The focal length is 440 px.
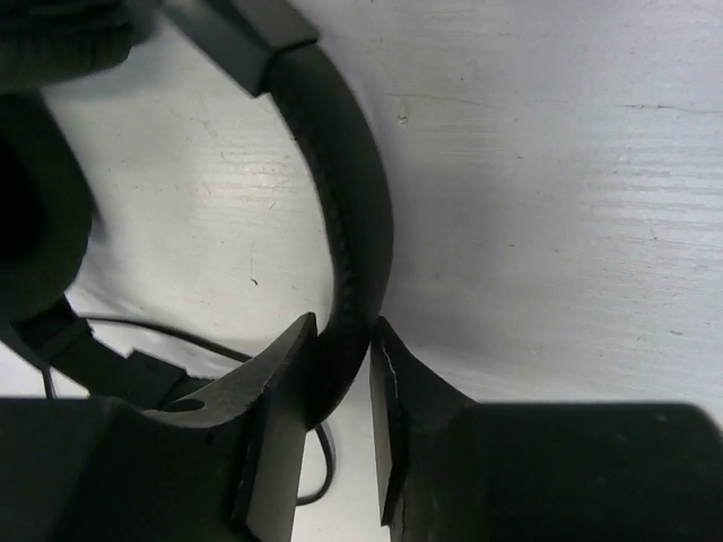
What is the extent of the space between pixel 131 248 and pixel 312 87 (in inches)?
4.76

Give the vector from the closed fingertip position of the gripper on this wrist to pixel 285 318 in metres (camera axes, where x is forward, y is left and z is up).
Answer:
(0.021, 0.023, 0.001)

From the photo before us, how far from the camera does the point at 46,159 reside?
0.163 metres

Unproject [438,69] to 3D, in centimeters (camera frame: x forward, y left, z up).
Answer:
(11.0, -1.9, 5.2)

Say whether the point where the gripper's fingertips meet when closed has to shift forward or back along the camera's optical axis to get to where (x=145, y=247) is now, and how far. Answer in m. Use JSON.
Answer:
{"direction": "forward", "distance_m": 0.031}

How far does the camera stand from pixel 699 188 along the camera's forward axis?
102 millimetres

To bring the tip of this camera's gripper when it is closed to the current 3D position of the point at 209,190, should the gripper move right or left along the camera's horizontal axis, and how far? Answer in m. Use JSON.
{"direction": "left", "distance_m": 0.047}

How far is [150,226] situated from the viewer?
0.568 feet

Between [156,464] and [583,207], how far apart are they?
0.363ft

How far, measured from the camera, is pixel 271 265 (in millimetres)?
160

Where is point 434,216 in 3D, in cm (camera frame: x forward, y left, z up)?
(12.9, -2.1, 1.8)

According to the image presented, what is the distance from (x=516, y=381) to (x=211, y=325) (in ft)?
0.405

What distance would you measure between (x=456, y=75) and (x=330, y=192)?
0.043 metres

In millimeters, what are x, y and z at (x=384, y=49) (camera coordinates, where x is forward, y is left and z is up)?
(112, -6, 58)

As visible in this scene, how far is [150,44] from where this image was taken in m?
0.135

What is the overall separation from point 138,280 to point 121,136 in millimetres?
64

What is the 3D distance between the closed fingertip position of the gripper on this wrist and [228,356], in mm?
70

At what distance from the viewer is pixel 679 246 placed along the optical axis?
4.30 inches

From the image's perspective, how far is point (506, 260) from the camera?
127mm

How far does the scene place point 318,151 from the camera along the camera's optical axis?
10.6cm

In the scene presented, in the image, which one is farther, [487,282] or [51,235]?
[51,235]

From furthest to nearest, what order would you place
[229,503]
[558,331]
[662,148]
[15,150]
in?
[15,150] → [558,331] → [662,148] → [229,503]

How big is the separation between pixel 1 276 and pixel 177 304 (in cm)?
6.1

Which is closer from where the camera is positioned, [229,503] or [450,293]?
[229,503]

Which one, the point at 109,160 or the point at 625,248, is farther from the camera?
the point at 109,160

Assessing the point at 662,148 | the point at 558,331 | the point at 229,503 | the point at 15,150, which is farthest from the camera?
the point at 15,150

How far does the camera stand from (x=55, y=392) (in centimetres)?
27.2
